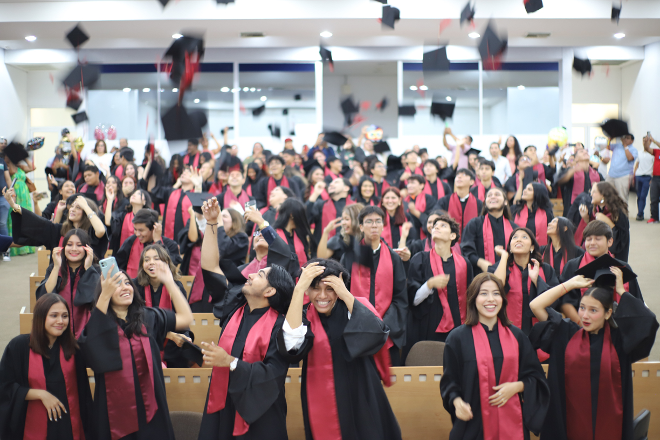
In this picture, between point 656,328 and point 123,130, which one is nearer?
point 656,328

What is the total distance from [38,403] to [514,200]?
21.5 ft

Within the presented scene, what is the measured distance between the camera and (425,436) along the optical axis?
123 inches

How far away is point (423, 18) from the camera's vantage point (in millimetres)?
11047

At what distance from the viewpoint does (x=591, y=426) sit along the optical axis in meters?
2.94

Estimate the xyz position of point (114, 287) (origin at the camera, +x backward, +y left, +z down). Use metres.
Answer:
(-2.67, 0.98, 0.31)

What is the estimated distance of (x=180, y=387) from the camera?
315cm

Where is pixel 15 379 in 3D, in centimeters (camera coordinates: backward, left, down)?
(-275, 148, 75)

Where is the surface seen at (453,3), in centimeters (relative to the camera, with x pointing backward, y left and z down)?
(-1089, -230, -403)

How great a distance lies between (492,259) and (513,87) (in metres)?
10.0

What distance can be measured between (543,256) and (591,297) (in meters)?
1.84

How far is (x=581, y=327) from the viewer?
124 inches

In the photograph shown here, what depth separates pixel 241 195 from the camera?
22.6 ft

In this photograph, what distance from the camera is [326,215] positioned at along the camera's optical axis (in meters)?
6.37

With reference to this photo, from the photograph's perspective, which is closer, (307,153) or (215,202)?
(215,202)

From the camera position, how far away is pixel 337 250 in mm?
4715

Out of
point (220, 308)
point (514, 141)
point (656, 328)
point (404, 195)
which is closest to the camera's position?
point (656, 328)

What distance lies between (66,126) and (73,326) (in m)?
12.4

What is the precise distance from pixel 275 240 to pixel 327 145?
716cm

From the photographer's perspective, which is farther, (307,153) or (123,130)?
(123,130)

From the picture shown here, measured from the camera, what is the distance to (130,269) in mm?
4664

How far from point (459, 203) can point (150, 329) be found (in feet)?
14.0

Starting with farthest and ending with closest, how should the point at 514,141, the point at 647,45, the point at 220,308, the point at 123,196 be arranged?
the point at 647,45
the point at 514,141
the point at 123,196
the point at 220,308
